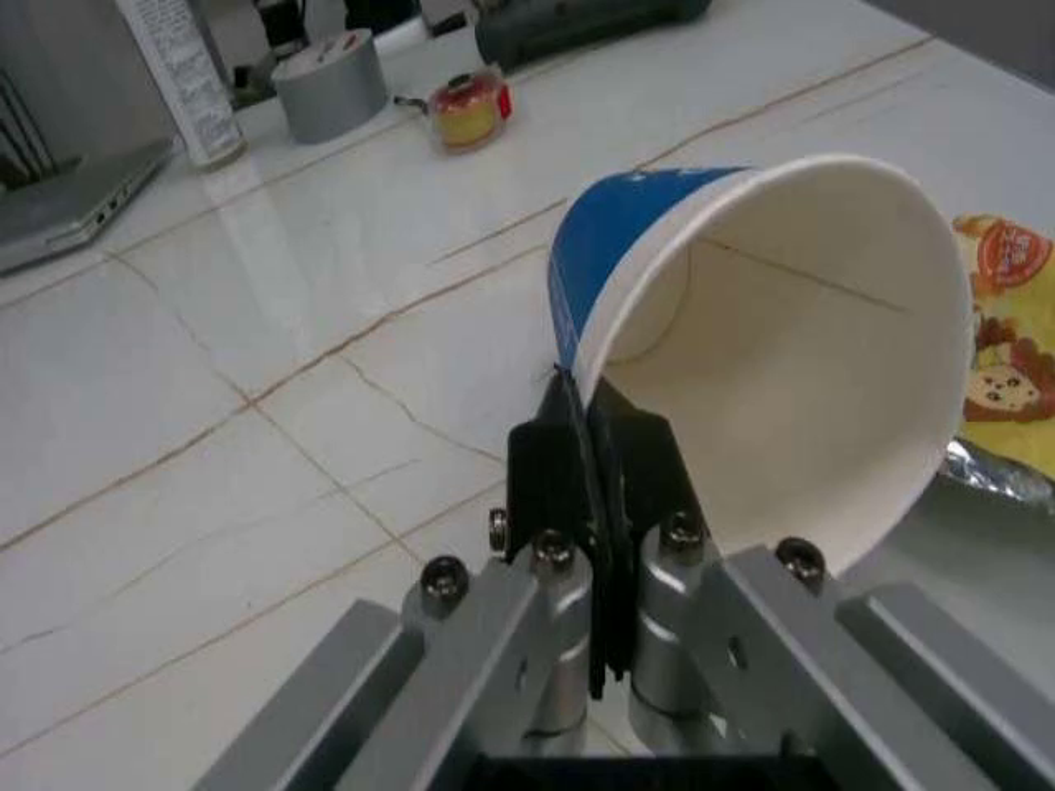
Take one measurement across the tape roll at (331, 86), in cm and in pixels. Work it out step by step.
Actual span ≈ 9.8 cm
Edge pixels: (283, 106), (380, 67)
Apparent span = √((380 − 283)² + (106 − 67)²) = 105 px
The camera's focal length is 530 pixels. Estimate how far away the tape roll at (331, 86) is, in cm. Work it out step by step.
Depth = focal length × actual span ÷ apparent span = 530 × 9.8 ÷ 105 = 49.5 cm
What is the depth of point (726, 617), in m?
0.08
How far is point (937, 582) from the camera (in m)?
0.15
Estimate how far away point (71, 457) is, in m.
0.29
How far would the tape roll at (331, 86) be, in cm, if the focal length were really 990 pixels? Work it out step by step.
Depth = focal length × actual span ÷ apparent span = 990 × 9.8 ÷ 105 = 92.4 cm
